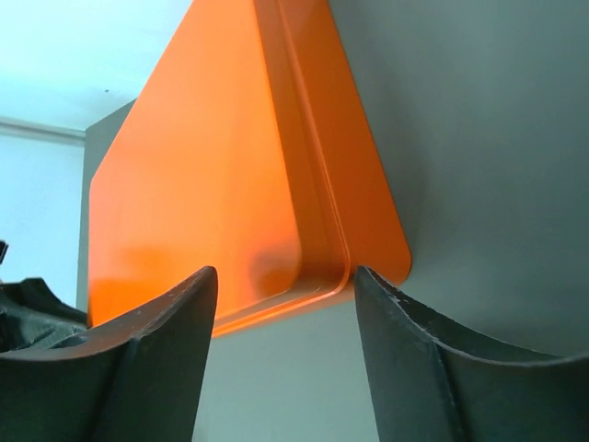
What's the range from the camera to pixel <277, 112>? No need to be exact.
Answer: 15 cm
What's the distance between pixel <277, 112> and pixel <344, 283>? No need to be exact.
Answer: 8 cm
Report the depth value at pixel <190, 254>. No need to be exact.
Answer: 20 cm
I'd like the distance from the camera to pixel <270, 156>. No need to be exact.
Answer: 15 cm
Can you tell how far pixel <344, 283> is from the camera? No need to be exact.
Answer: 15 cm
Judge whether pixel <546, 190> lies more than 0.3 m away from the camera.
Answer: No
